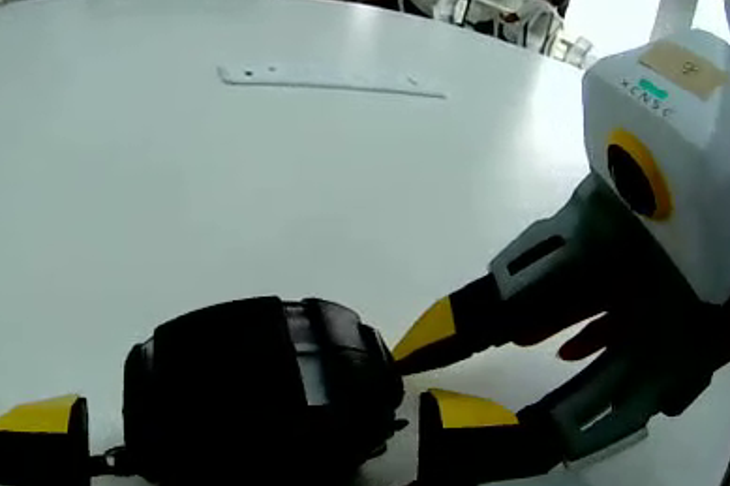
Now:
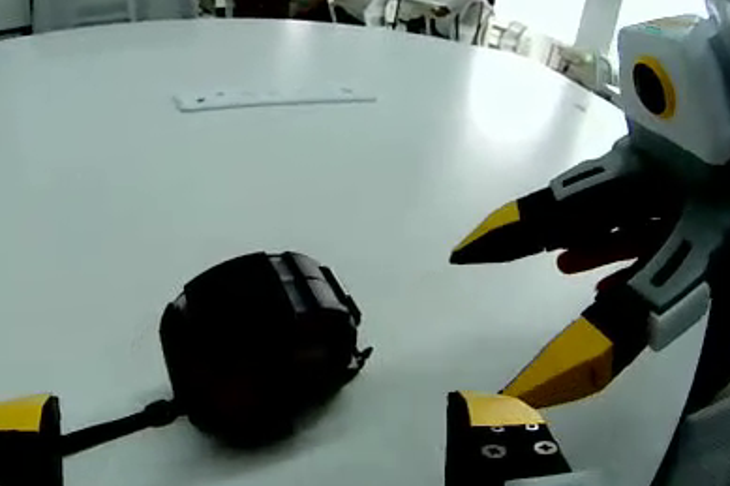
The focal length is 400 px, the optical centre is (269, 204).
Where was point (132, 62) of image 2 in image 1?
[182, 28]
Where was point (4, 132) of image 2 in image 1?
[31, 88]
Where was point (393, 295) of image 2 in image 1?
hidden
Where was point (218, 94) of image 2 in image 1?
[269, 70]
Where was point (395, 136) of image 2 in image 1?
[456, 138]
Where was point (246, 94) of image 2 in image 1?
[299, 73]
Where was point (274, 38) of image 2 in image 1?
[336, 20]
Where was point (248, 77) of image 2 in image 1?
[304, 56]
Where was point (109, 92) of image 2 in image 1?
[151, 56]
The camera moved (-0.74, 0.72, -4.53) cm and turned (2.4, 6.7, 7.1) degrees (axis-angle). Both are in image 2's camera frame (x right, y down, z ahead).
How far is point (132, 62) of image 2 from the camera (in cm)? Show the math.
In image 1: (182, 28)
Lens distortion: too large to triangulate
Depth ≈ 60.5 cm
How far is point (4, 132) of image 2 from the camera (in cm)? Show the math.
In image 1: (31, 88)
Lens distortion: too large to triangulate
Depth ≈ 38.3 cm
